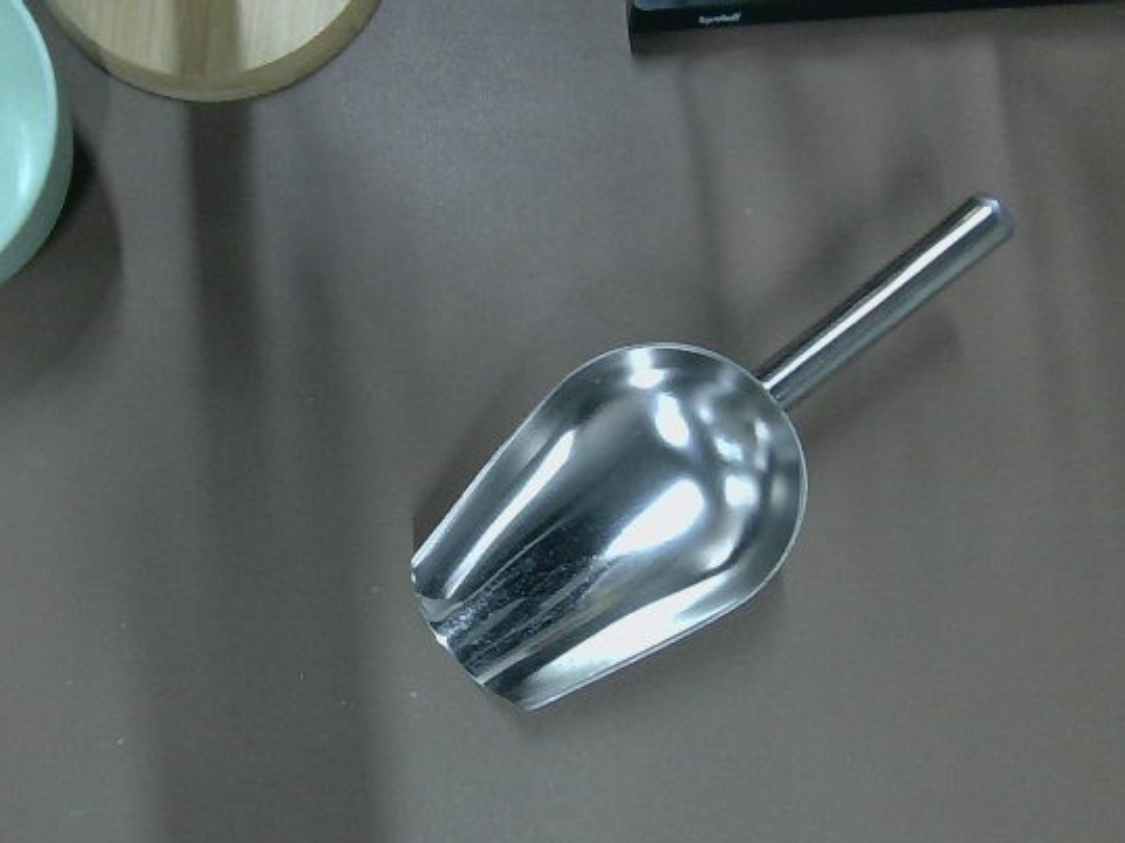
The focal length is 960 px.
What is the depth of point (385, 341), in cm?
37.2
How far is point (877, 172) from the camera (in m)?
0.366
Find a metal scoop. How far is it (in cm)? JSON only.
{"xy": [637, 510], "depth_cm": 34.0}
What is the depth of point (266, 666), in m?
0.369
